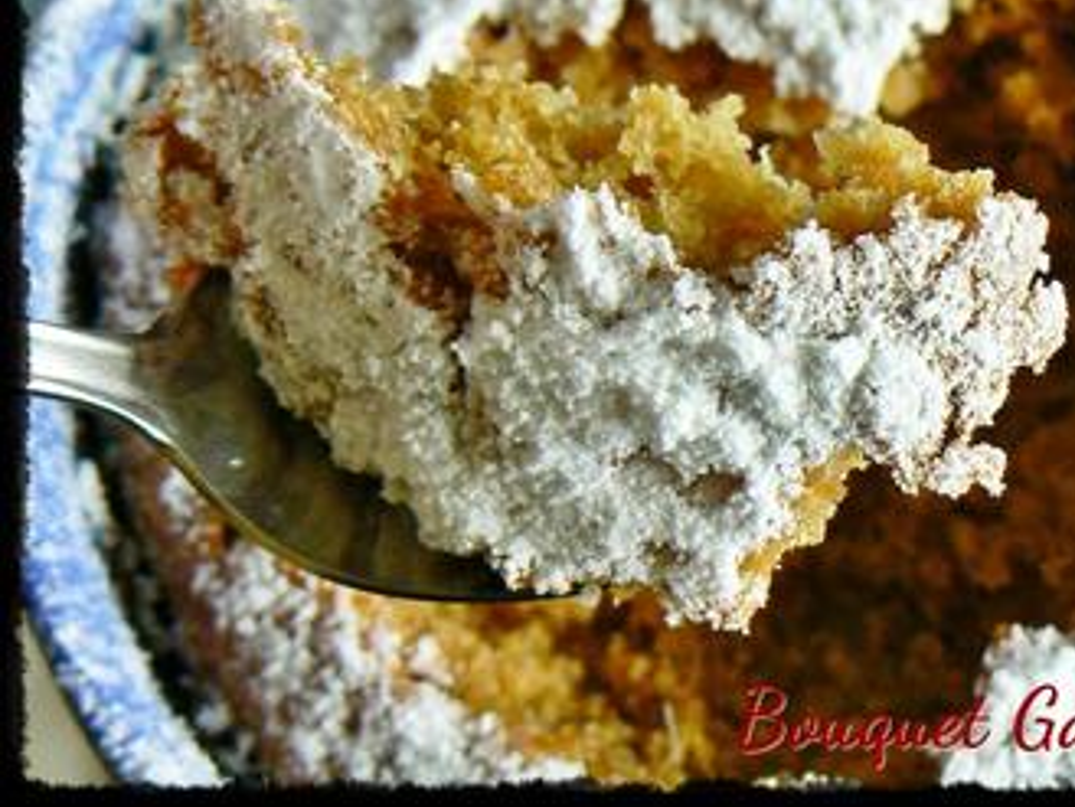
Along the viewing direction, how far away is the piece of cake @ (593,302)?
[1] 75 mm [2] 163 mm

[2] 163 mm

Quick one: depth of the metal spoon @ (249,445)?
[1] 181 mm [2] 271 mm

[1] 181 mm

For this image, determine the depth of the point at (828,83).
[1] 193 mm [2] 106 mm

[1] 193 mm

